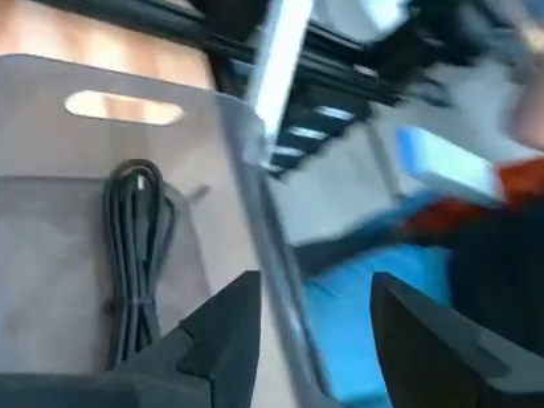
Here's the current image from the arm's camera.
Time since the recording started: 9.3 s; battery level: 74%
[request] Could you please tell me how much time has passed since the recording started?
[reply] 9.3 s
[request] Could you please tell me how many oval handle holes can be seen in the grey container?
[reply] There is one oval handle hole in view.
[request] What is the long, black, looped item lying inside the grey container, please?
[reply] A bundled black cable
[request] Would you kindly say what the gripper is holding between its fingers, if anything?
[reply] The gripper isn't holding anything between its fingers.
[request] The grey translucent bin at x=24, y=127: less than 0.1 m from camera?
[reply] no
